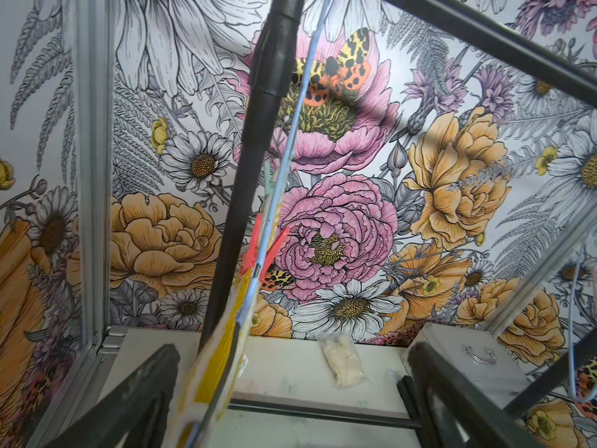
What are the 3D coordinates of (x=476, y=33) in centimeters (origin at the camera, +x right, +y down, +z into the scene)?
(14.0, -14.0, 19.4)

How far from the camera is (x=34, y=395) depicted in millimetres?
431

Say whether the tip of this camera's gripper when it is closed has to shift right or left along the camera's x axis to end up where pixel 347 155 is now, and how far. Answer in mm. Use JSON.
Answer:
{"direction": "right", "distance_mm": 104}

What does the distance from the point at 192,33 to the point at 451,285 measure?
0.879 meters

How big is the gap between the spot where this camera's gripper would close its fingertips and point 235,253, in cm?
18.2

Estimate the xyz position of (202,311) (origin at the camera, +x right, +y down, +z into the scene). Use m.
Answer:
(-0.248, 0.211, 0.654)

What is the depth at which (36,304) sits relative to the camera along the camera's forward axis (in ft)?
1.249

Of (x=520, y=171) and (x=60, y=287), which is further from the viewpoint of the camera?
(x=520, y=171)

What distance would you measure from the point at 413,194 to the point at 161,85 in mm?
560

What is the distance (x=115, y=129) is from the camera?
1.409 feet

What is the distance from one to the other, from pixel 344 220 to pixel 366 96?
0.253 meters

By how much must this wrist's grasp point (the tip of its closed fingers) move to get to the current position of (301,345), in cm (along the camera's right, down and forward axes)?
(0.9, 28.4, 64.6)

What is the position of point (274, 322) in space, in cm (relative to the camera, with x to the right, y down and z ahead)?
(-7.0, 26.0, 72.1)

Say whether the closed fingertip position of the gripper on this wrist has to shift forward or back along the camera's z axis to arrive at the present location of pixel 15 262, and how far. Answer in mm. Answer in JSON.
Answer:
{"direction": "forward", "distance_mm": 221}

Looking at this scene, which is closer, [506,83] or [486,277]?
[506,83]

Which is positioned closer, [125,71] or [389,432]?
[125,71]

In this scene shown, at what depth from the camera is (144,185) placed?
18.92 inches

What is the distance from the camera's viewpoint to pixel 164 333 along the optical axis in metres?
0.633

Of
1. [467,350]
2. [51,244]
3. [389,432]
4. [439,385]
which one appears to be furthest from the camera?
[467,350]

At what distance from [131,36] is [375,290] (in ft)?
2.453

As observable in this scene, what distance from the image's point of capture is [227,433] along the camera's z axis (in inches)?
20.11

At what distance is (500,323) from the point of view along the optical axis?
35.03 inches

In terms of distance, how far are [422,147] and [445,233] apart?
255 mm

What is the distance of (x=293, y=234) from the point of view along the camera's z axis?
594mm

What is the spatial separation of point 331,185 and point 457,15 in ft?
1.233

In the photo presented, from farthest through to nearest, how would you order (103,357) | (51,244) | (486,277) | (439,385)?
(486,277) → (103,357) → (51,244) → (439,385)

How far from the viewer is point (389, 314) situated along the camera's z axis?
31.41 inches
